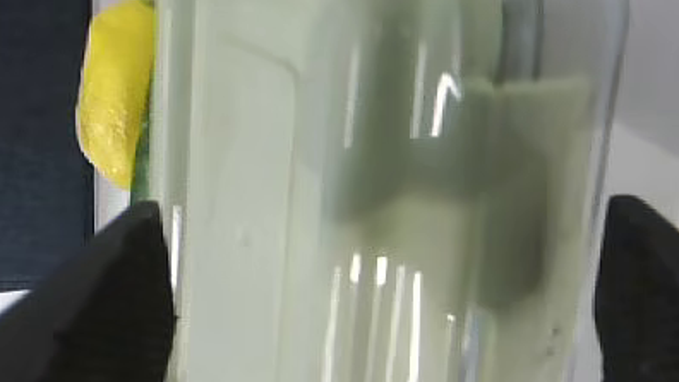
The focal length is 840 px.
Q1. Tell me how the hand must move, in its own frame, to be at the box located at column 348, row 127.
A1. 0.4 centimeters to the left / 1.9 centimeters up / 0.4 centimeters forward

